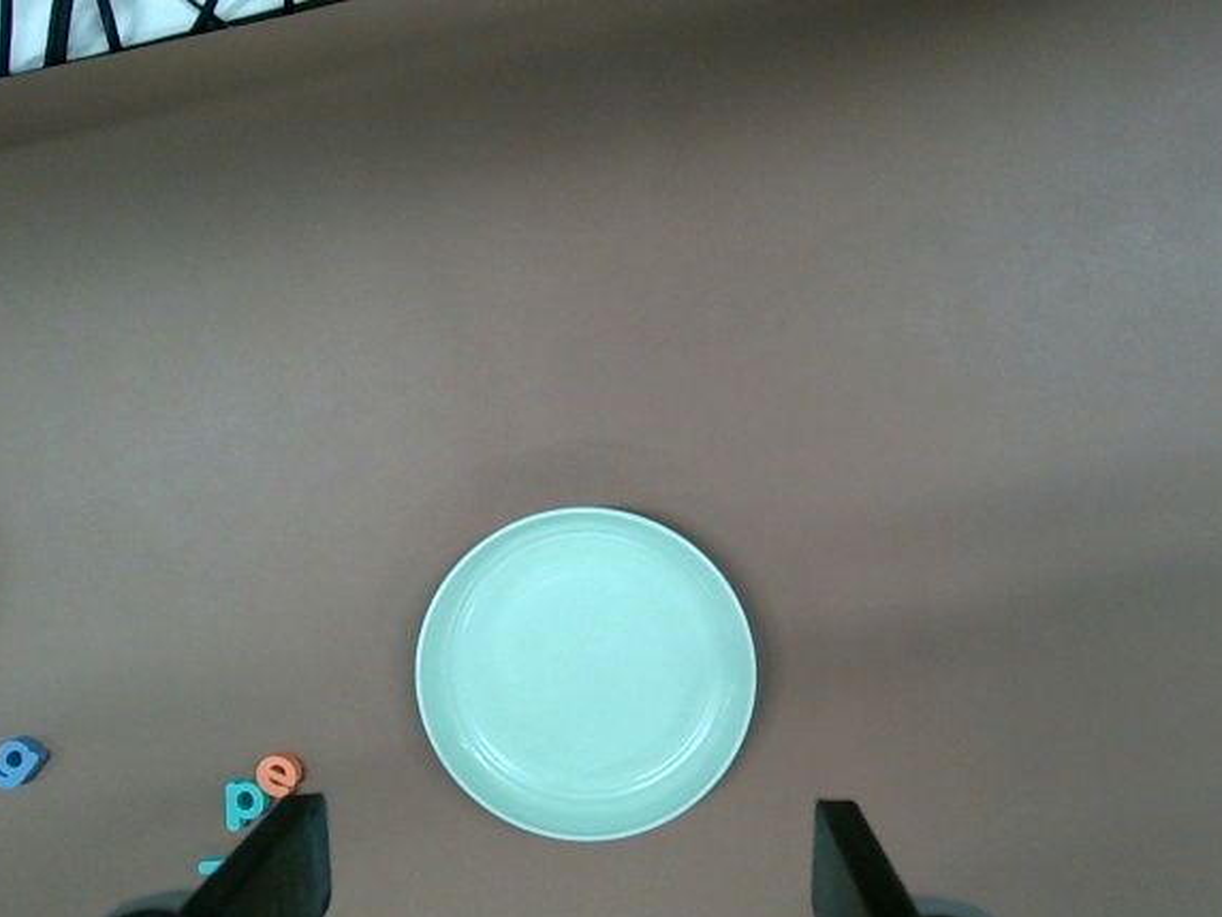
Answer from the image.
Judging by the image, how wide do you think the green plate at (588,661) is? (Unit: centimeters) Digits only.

19.8

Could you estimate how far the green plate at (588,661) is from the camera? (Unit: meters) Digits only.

0.501

